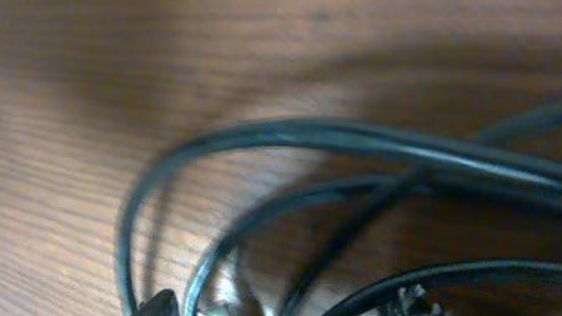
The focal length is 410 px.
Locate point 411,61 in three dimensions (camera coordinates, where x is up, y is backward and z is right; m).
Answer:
(0.021, -0.090, 0.029)

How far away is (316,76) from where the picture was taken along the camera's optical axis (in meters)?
0.099

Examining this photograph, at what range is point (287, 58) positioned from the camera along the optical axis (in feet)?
0.334

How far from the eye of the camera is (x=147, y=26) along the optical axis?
118 millimetres

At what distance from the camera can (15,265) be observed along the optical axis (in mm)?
151

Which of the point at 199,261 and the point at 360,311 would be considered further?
the point at 199,261

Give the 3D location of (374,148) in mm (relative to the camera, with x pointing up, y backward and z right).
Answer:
(2, -93, 21)

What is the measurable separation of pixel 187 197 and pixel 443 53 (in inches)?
2.98

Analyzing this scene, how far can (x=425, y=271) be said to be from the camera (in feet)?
0.292

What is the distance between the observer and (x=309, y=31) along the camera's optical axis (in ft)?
0.325

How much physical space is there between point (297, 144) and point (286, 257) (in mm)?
30

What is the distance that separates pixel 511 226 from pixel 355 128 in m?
0.039

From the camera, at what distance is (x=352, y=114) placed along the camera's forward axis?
0.315 ft

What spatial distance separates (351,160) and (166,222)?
0.194 ft

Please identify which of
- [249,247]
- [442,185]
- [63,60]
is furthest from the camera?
[63,60]

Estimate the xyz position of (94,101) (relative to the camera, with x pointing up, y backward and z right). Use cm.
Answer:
(1.8, -12.8, -5.9)

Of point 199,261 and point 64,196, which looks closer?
point 199,261

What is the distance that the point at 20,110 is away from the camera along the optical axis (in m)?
0.143

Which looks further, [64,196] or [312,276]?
[64,196]

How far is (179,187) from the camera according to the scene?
0.385 ft

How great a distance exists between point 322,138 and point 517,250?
1.90 inches

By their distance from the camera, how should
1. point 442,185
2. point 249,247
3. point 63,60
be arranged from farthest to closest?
point 63,60 → point 249,247 → point 442,185

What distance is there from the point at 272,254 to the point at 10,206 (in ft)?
0.357
